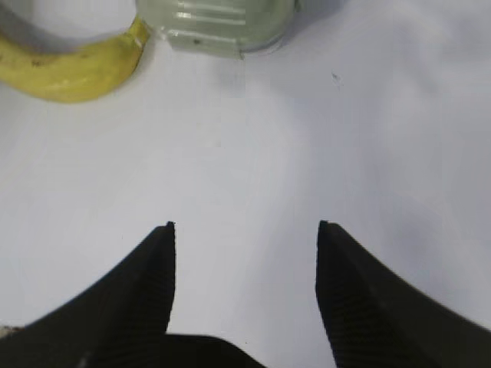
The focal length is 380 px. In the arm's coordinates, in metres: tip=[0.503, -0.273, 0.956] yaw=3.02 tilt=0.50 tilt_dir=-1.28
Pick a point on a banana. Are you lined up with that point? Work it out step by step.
Banana: at (73, 69)
Going straight down, the gripper lands at: (284, 211)
Error right in the image ~ -0.144 m
Error up in the image ~ 0.100 m
Image right, in the arm's axes = (cos(yaw), sin(yaw)) = (cos(3.02), sin(3.02)) = (-0.993, 0.121)
Image up, in the arm's axes = (-sin(yaw), cos(yaw)) = (-0.121, -0.993)
Move = error right * image right + error up * image up = -0.144 * (-0.993, 0.121) + 0.100 * (-0.121, -0.993) = (0.131, -0.117) m
New position = tip + move = (0.503, -0.273) + (0.131, -0.117) = (0.634, -0.390) m
Length of the move = sqrt(0.131**2 + (-0.117)**2) = 0.176 m
Lined up (within 0.02 m)? 0.176 >= 0.02, so no
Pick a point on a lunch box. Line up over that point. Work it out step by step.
Lunch box: at (215, 23)
Going straight down, the gripper lands at: (284, 211)
Error right in the image ~ -0.035 m
Error up in the image ~ 0.116 m
Image right, in the arm's axes = (cos(yaw), sin(yaw)) = (cos(3.02), sin(3.02)) = (-0.993, 0.121)
Image up, in the arm's axes = (-sin(yaw), cos(yaw)) = (-0.121, -0.993)
Move = error right * image right + error up * image up = -0.035 * (-0.993, 0.121) + 0.116 * (-0.121, -0.993) = (0.021, -0.119) m
New position = tip + move = (0.503, -0.273) + (0.021, -0.119) = (0.524, -0.392) m
Length of the move = sqrt(0.021**2 + (-0.119)**2) = 0.121 m
Lined up before moving (within 0.02 m)? 0.121 >= 0.02, so no
